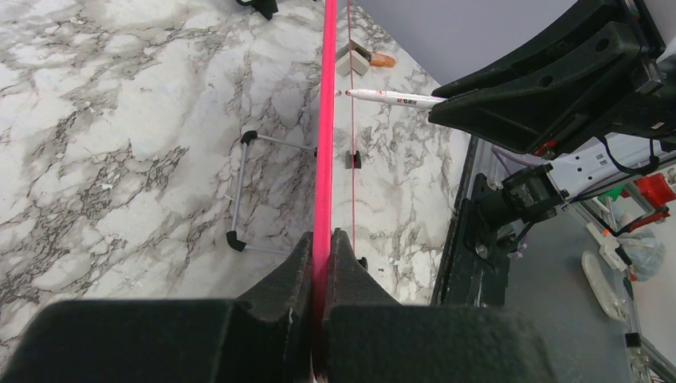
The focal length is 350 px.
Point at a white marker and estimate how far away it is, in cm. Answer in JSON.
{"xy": [391, 97], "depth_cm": 26.2}
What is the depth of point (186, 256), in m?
0.338
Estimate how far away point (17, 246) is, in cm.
27.3
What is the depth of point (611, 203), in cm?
105.5
